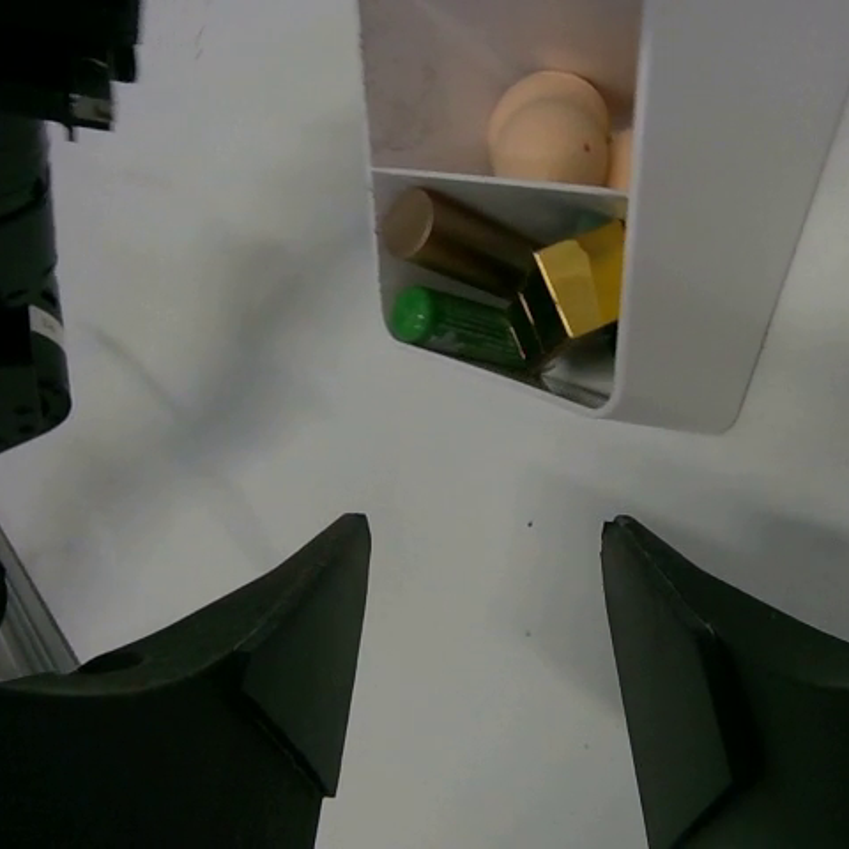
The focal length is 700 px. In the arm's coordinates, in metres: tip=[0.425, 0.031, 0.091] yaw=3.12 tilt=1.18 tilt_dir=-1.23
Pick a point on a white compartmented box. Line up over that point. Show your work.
White compartmented box: at (729, 87)
Where the gripper would land: (685, 542)
Gap right in the picture ≈ 0.052 m
Gap up in the picture ≈ 0.097 m
Picture right, in the arm's axes = (cos(yaw), sin(yaw)) = (cos(3.12), sin(3.12)) = (-1.000, 0.022)
Picture up, in the arm's axes = (-sin(yaw), cos(yaw)) = (-0.022, -1.000)
Move = gap right * picture right + gap up * picture up = 0.052 * (-1.000, 0.022) + 0.097 * (-0.022, -1.000) = (-0.054, -0.096) m
Goal = tip + move = (0.425, 0.031) + (-0.054, -0.096) = (0.371, -0.065) m
Distance to move = sqrt((-0.054)^2 + (-0.096)^2) = 0.110 m
Already lined up (within 0.02 m)? 0.110 >= 0.02, so no
